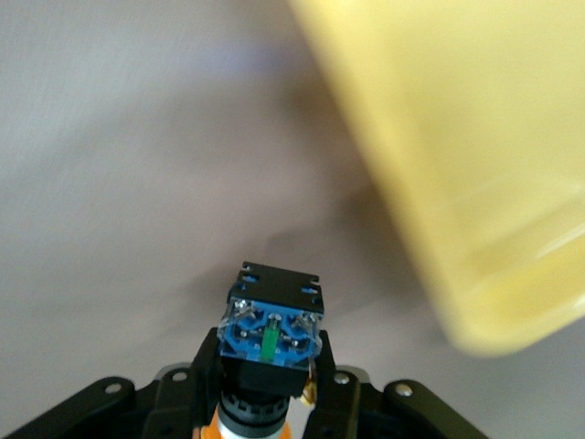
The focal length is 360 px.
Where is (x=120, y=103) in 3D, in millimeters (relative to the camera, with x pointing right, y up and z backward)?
(-75, 50, -150)

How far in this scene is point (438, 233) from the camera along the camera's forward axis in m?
0.172

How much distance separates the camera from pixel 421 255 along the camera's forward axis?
0.637 feet

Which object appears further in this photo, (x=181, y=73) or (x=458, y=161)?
(x=458, y=161)

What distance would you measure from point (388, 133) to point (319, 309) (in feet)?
0.256

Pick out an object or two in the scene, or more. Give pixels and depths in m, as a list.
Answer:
- blue relay (272, 320): 0.125 m
- yellow tray (457, 165): 0.178 m

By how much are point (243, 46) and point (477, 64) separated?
4.23 inches

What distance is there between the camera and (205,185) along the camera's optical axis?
167 mm

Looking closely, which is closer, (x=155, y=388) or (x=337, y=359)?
(x=155, y=388)

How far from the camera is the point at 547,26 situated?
0.529ft

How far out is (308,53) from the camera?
0.153m

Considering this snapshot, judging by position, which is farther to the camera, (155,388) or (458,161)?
(458,161)

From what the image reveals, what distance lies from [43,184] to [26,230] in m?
0.025

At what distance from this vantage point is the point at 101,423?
0.321 ft

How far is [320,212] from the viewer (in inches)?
7.00

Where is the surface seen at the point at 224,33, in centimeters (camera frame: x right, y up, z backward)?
(-2.9, 7.8, -14.6)

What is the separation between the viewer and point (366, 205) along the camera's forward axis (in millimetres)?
180

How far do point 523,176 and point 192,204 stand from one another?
0.171m
